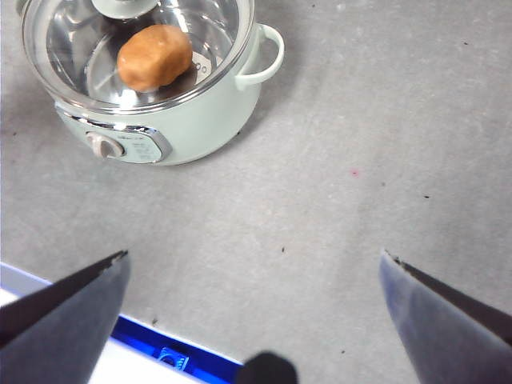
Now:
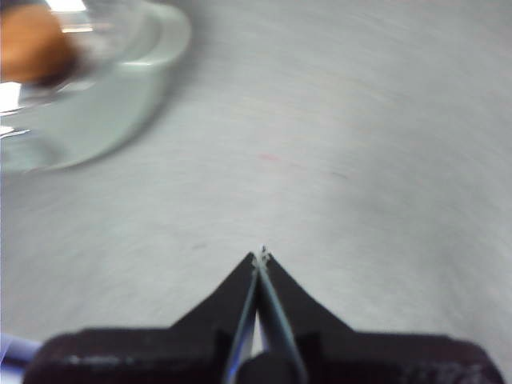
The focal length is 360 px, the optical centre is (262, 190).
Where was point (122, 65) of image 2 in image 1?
[237, 78]
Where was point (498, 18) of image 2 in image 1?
out of view
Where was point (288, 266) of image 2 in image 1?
[366, 279]
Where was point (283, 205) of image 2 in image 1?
[365, 220]
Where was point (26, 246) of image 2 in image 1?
[133, 230]
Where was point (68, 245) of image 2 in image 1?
[167, 233]
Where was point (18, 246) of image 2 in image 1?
[126, 229]
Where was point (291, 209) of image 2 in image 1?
[373, 224]
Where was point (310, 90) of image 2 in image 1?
[400, 112]
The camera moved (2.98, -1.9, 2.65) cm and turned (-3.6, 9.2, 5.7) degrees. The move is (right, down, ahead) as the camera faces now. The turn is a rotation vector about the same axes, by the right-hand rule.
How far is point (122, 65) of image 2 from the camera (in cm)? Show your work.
In image 1: (237, 78)
Lens distortion: small
With the camera's turn undone = (237, 78) rotated by (3.6, -9.2, -5.7) degrees = (164, 55)
Disparity in x = 164 - 122 = 42 px
Pixels from centre = 164 - 262 = -98 px
Depth = (focal length * move right - pixels from centre * move ahead) / disparity = (360 * 2.98 - (-98) * 2.65) / 42 = (1072.8 - (-259.7)) / 42 = 1332.5 / 42 = 31.7 cm
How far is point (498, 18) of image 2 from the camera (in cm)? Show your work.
In image 1: out of view, so can't triangulate
Estimated depth: about 54.9 cm
